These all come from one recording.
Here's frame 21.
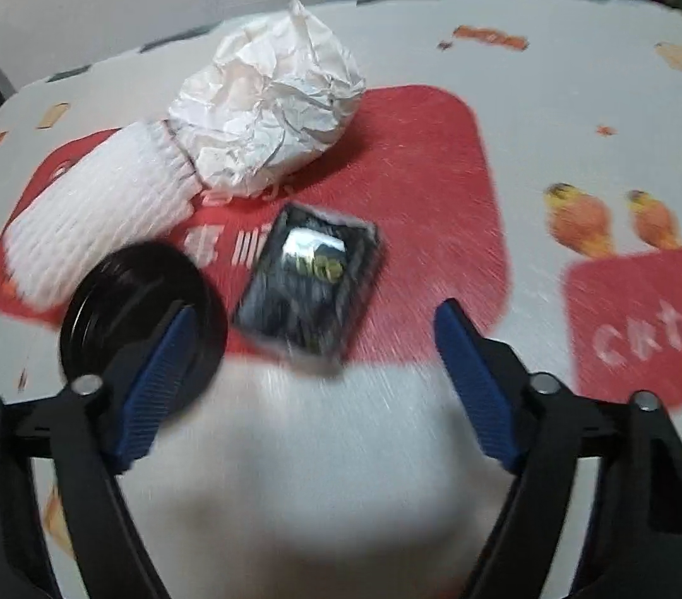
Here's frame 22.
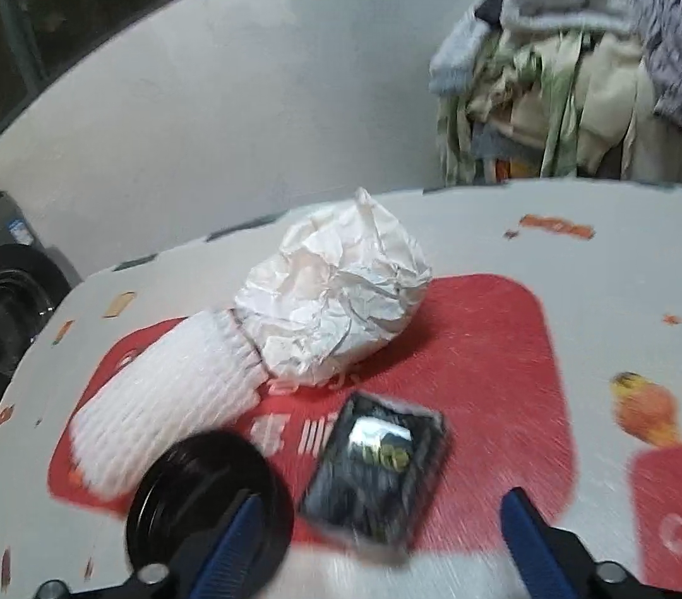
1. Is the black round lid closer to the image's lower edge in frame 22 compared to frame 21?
yes
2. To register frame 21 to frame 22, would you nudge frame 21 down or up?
down
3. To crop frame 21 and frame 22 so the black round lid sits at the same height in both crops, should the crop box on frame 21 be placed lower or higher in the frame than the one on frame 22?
higher
